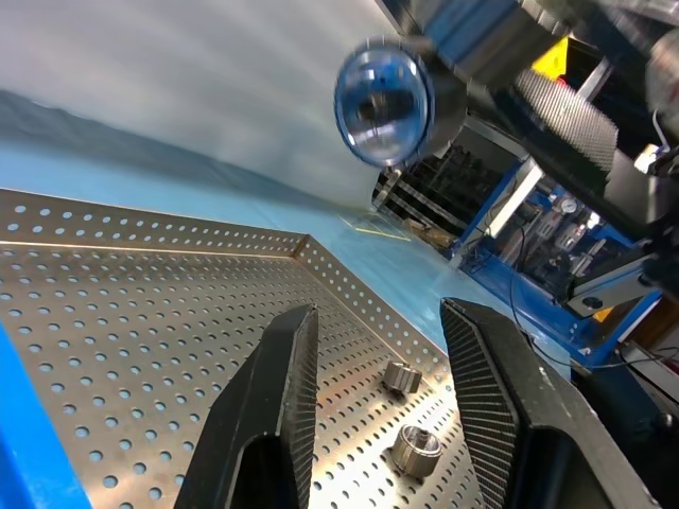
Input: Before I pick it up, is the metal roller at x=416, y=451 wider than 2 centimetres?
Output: yes
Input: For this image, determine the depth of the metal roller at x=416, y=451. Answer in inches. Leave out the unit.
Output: 11.8
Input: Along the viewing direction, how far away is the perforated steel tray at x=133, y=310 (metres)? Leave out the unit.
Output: 0.283
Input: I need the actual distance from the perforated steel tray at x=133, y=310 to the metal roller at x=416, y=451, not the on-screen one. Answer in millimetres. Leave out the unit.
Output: 221
